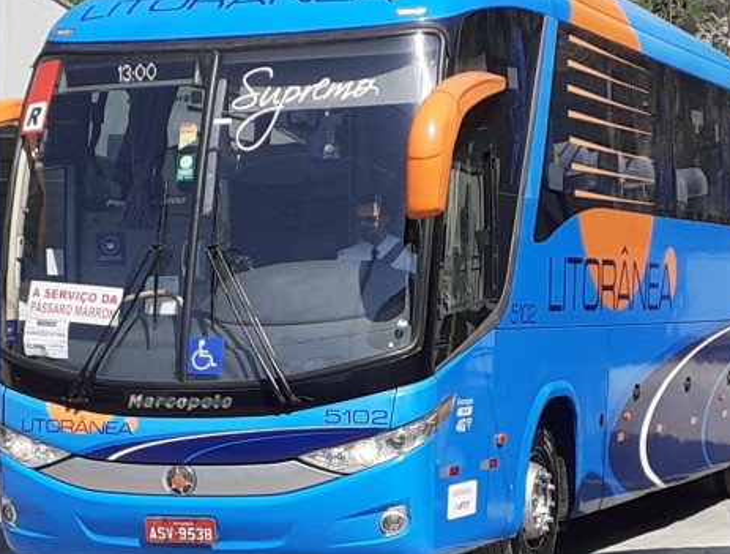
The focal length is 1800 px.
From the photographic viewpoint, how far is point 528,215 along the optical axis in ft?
33.8

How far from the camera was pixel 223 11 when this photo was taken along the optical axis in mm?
9815

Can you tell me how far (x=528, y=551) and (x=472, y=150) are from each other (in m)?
2.55

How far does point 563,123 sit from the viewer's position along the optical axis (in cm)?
1098

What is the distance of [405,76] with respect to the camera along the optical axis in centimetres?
932

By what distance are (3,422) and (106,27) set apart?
7.38ft

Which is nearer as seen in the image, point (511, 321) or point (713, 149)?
point (511, 321)

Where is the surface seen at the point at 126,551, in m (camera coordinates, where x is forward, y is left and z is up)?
(9.29, 1.23, -1.42)

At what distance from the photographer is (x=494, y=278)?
9.88 m

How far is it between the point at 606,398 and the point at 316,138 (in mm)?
3446

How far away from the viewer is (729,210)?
1471 cm

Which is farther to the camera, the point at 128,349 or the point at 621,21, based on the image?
the point at 621,21

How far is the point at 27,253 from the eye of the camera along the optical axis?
972cm

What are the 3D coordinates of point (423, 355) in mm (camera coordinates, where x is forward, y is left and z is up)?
(9034, -293, -396)

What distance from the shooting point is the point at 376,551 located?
29.6 feet

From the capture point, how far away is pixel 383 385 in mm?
8933

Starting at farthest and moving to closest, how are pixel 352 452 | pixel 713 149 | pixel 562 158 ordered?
pixel 713 149 → pixel 562 158 → pixel 352 452

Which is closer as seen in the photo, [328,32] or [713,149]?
[328,32]

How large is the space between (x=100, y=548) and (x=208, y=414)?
962 mm

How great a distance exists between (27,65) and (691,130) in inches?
500

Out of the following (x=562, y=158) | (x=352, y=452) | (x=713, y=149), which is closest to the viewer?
(x=352, y=452)

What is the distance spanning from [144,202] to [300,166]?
0.86 meters

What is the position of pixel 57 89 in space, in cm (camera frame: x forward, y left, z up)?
(987, 169, 103)
